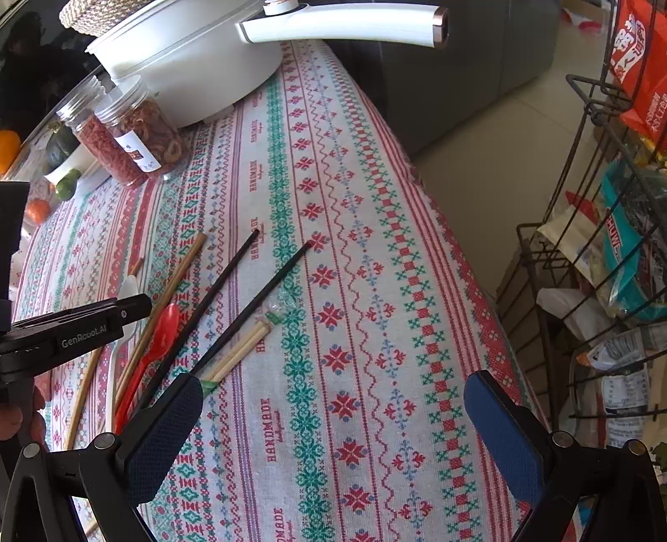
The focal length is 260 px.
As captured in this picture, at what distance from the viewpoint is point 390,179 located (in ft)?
0.754

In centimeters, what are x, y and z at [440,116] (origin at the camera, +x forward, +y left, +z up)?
(54.1, -21.9, 34.0)

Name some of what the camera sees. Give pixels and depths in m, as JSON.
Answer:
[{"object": "torn green-tipped wrapper", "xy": [246, 346], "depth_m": 0.191}]

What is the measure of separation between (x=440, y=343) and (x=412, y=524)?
0.354 feet

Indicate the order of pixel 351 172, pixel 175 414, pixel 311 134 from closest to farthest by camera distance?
1. pixel 175 414
2. pixel 351 172
3. pixel 311 134

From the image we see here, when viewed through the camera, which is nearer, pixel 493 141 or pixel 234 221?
pixel 234 221

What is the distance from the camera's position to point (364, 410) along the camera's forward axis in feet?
0.533

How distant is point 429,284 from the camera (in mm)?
186

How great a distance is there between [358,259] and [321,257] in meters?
0.026

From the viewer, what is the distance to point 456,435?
0.142 metres

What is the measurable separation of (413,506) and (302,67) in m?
0.473

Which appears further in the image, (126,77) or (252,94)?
(252,94)

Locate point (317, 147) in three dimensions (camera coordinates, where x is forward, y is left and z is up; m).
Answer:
(0.263, 0.016, 0.122)

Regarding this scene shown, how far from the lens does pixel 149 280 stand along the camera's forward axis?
0.240 m

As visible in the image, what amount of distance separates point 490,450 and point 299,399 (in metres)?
0.120

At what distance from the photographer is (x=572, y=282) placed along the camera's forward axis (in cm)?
22.9

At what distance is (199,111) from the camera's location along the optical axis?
0.976 feet

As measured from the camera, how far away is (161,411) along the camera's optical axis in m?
0.075
